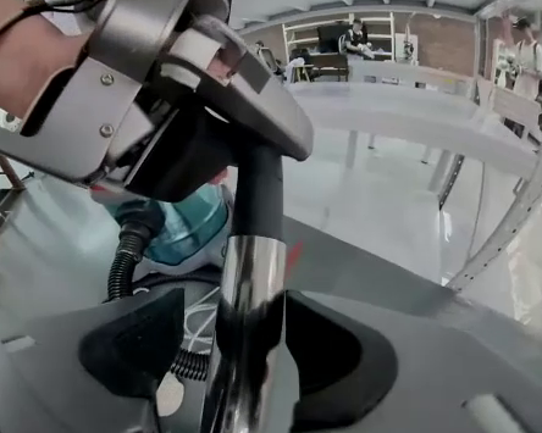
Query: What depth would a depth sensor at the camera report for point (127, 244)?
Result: 24.7 cm.
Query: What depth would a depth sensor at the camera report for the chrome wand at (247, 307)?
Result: 7.6 cm.
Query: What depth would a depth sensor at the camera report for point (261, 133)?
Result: 11.6 cm.
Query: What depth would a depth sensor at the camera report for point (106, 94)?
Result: 5.7 cm.
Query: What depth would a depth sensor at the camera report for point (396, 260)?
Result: 59.9 cm.
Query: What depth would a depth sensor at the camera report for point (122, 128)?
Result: 7.1 cm.
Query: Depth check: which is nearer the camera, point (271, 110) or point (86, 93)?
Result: Point (86, 93).
